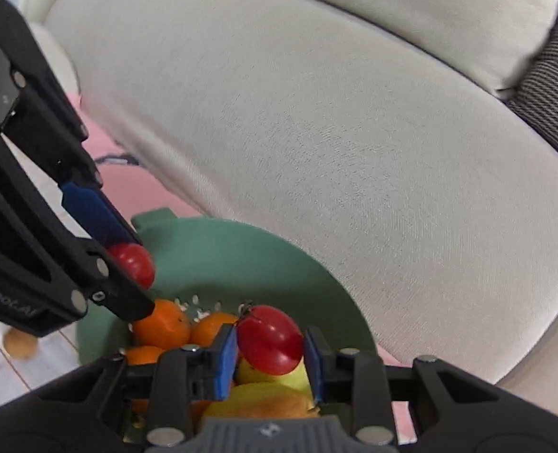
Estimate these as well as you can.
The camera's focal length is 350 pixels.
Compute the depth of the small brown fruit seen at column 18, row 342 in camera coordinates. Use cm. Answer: about 18.7 centimeters
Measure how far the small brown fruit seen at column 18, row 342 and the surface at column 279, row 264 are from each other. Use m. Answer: about 0.210 meters
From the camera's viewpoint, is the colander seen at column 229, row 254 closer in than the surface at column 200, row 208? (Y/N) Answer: Y
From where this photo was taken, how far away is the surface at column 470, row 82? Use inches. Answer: about 13.7 inches
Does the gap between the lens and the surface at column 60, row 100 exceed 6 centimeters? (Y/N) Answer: Y
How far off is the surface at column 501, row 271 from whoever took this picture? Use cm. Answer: about 32.1 centimeters
